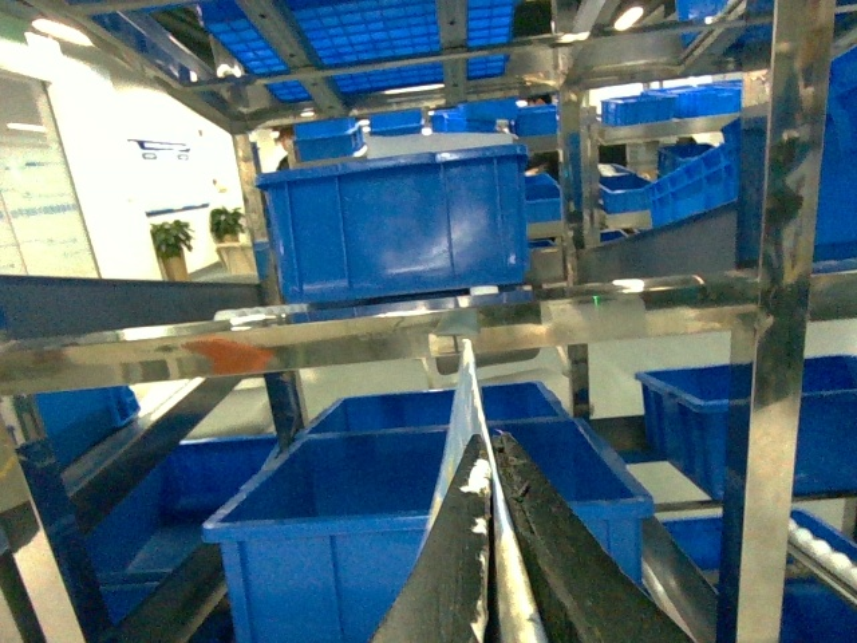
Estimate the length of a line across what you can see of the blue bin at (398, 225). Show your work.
Actual span ≈ 32.3 cm
Edge pixels: (274, 238), (524, 212)
Span in the image = √((524 − 274)² + (238 − 212)²) = 251 px
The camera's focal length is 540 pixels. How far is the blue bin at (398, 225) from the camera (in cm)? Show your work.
Distance from the camera = focal length × actual span ÷ span in the image = 540 × 32.3 ÷ 251 = 69.5 cm
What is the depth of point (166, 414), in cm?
78.9
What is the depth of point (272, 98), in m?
1.023
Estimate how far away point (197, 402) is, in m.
0.871
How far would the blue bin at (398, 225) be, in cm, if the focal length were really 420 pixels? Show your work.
Distance from the camera = focal length × actual span ÷ span in the image = 420 × 32.3 ÷ 251 = 54.0 cm
